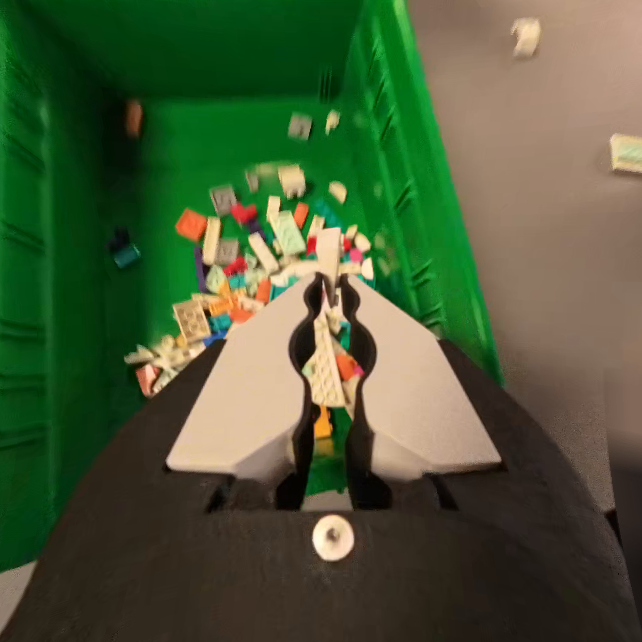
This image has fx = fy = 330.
the deep green bin seen at (180, 41) distance from lens - 21.5 centimeters
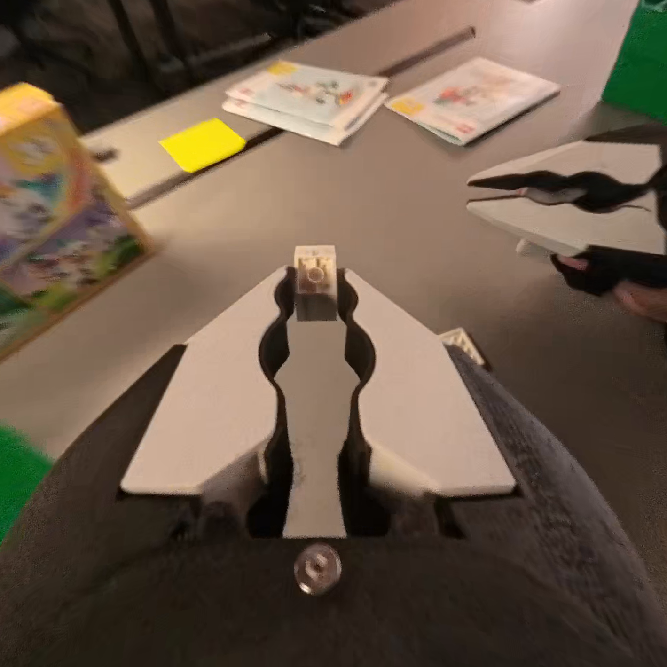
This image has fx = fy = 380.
the surface at (270, 52) distance from lens - 210.6 centimeters
